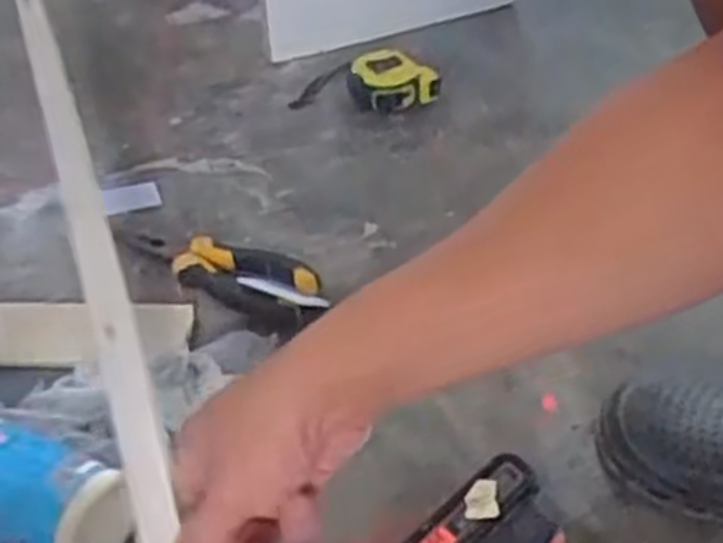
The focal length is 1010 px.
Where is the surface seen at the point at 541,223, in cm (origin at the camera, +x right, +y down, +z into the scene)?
(8.0, -2.1, 44.2)

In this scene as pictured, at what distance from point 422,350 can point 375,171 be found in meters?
0.44

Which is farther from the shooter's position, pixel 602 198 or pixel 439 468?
pixel 439 468

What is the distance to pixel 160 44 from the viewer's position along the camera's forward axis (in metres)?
1.06

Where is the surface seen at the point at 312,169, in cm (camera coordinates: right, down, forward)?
(-4.3, -9.1, 89.8)

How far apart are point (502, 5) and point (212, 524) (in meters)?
0.75

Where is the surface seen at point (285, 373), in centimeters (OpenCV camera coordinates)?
(-3.5, 4.7, 47.7)

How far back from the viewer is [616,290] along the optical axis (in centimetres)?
44.9

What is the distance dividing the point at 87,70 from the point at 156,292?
313mm

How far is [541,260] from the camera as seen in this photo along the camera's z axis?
0.45 meters

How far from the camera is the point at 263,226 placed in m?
0.84

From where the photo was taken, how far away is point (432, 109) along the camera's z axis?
0.95 meters

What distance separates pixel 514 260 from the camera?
1.485 ft

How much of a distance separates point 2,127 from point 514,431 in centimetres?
53.0

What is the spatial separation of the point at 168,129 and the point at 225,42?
0.17 meters

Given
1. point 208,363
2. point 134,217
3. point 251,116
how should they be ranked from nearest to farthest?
point 208,363, point 134,217, point 251,116

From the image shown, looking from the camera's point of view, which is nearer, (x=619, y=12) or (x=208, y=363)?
(x=208, y=363)

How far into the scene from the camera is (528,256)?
0.45 meters

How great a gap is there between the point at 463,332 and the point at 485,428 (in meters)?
0.23

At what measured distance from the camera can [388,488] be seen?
25.82 inches

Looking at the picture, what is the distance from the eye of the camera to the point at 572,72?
100.4cm

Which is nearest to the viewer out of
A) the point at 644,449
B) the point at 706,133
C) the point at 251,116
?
the point at 706,133

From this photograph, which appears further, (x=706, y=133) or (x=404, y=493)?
(x=404, y=493)
